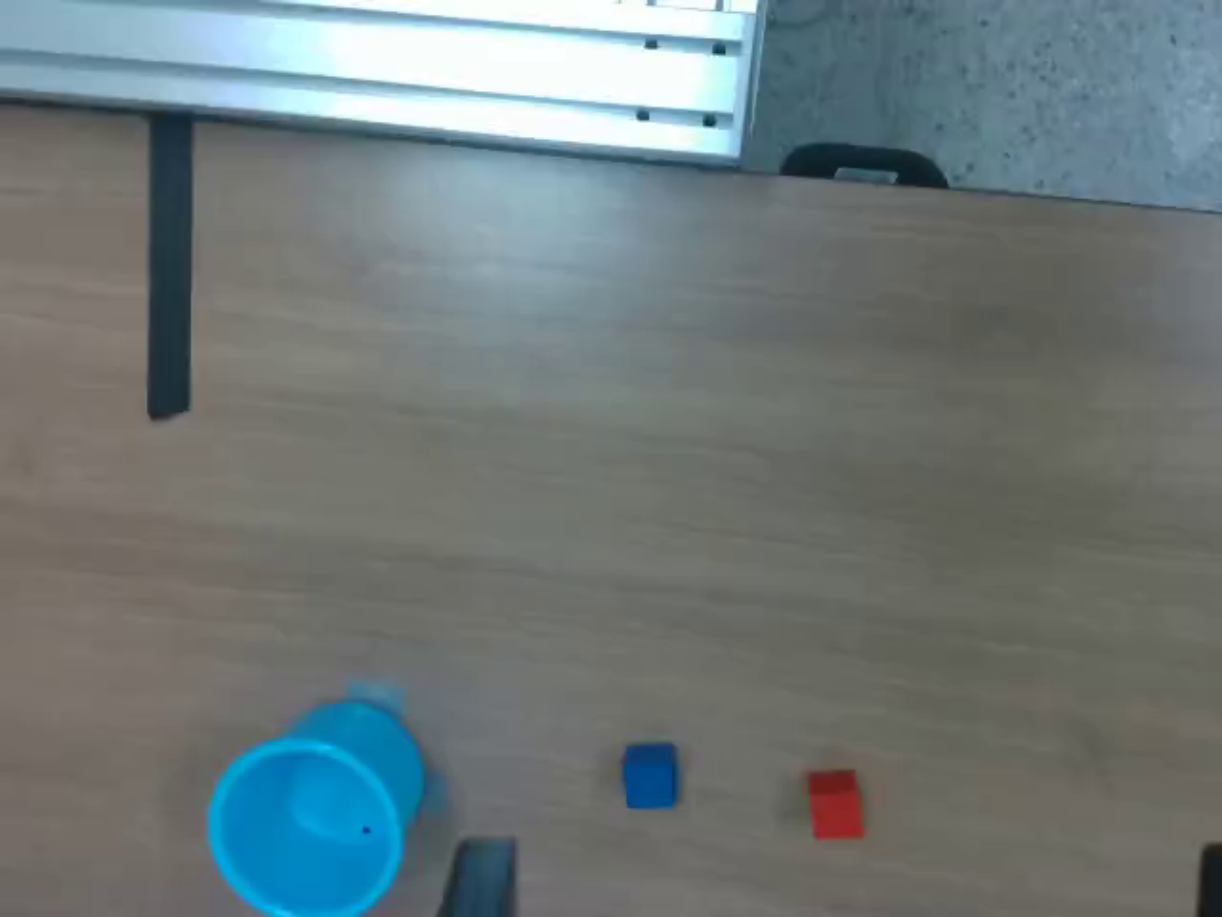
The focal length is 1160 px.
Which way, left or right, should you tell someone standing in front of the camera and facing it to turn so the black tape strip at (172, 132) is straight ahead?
right
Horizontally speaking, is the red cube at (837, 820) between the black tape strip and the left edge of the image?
no
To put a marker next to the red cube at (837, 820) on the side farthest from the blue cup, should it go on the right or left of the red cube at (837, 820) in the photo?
right
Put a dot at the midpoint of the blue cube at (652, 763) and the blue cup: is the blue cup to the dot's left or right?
left
